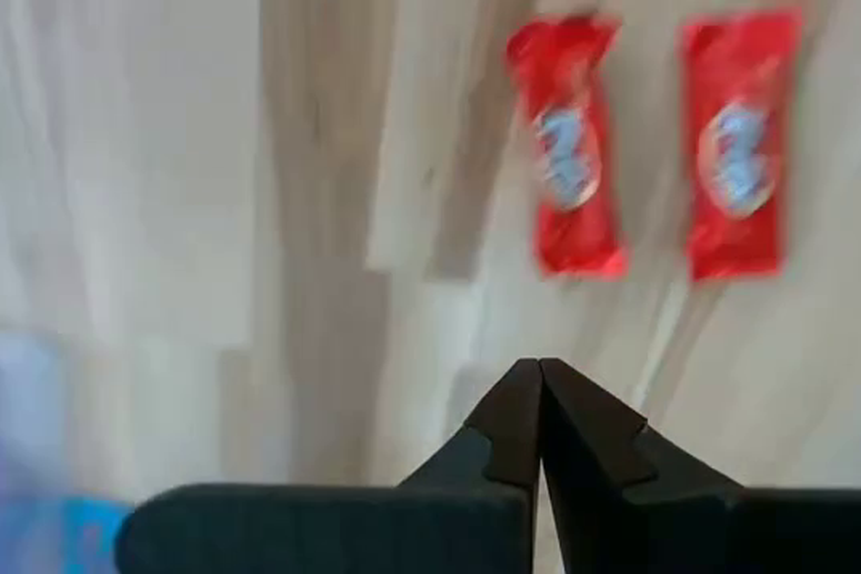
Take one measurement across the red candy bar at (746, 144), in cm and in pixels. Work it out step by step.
Actual size ≈ 3.2 cm
Edges: (688, 146), (786, 143)
Size in the image = √((786 - 688)² + (146 - 143)²) = 98 px
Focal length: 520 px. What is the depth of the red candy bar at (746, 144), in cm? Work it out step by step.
Distance from the camera = focal length × actual size / size in the image = 520 × 3.2 / 98 = 17.0 cm
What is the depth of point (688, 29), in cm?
16.8
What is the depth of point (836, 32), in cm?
17.0
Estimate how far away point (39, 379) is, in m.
0.217
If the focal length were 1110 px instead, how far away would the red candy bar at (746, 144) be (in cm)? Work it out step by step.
Distance from the camera = focal length × actual size / size in the image = 1110 × 3.2 / 98 = 36.2 cm
